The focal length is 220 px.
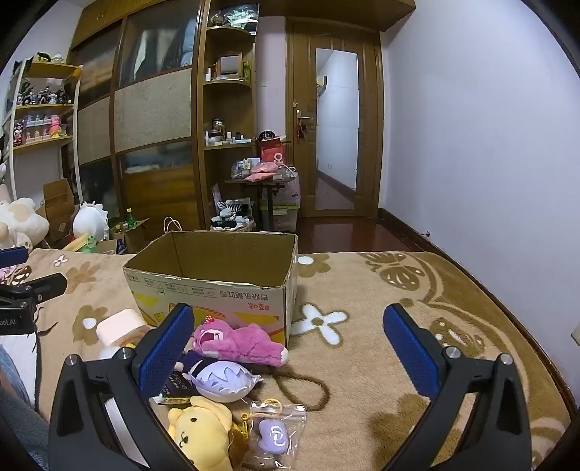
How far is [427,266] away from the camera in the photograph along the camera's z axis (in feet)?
1.502

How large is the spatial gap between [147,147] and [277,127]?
106.3 cm

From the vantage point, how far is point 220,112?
1.340 metres

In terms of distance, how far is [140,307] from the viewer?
0.284 metres

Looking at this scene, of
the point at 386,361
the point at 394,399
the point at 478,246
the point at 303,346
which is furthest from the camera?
the point at 478,246

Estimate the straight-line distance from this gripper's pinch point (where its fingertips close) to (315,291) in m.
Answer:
0.269

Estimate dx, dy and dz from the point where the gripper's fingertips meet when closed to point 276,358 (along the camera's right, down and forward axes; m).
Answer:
(-0.014, 0.087, 0.084)

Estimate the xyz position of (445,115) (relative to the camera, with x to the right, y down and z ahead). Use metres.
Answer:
(1.004, -0.809, 1.006)

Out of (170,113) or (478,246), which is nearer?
(478,246)

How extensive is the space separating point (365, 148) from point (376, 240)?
859mm

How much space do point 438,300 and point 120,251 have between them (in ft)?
3.952

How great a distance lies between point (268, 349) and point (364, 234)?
5.650 feet

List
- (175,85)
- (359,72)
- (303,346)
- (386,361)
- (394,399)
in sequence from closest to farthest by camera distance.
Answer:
(394,399) < (386,361) < (303,346) < (175,85) < (359,72)

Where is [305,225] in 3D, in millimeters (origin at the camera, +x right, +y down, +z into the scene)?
(145, -140, 1990)

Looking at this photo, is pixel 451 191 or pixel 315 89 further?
pixel 315 89

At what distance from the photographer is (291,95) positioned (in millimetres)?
1623

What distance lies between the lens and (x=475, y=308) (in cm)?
30.9

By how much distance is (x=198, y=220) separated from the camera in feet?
4.737

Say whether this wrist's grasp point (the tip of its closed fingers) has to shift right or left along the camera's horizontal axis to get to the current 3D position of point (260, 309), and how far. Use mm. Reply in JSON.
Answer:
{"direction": "left", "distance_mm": 34}

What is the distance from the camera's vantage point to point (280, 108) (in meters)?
1.667

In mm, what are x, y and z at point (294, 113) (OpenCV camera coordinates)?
(49, -1086, 1688)

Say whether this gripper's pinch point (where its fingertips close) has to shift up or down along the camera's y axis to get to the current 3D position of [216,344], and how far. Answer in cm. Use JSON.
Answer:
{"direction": "down", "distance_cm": 7.4}

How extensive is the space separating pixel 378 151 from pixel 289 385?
2.109 m

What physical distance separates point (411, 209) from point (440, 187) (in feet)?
1.348

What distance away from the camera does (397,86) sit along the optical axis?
1.442 meters

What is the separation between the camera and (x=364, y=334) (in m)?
0.285

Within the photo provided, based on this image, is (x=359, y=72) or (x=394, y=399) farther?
(x=359, y=72)
